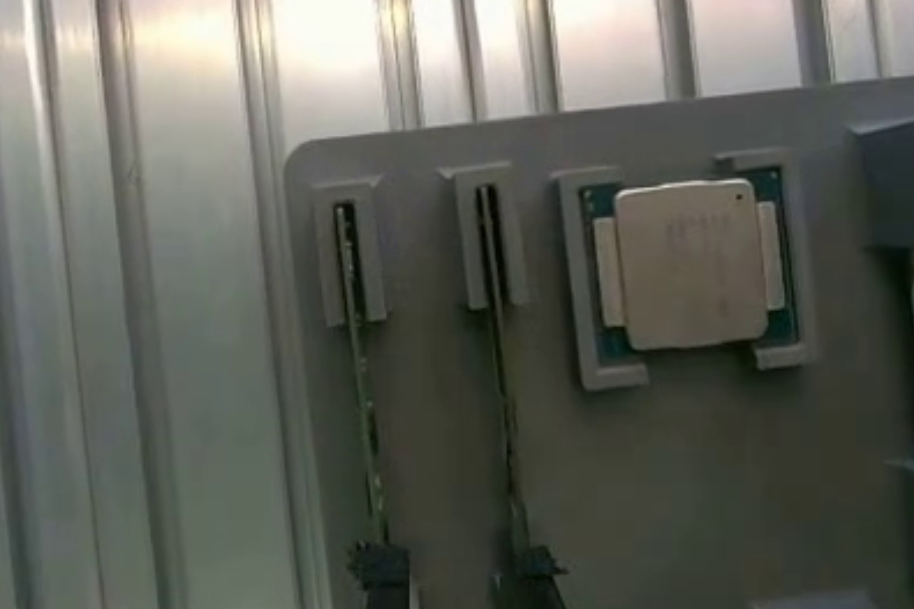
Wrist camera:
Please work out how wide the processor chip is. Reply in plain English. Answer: Close to 0.038m.
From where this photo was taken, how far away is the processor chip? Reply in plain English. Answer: The processor chip sits about 0.239m away.
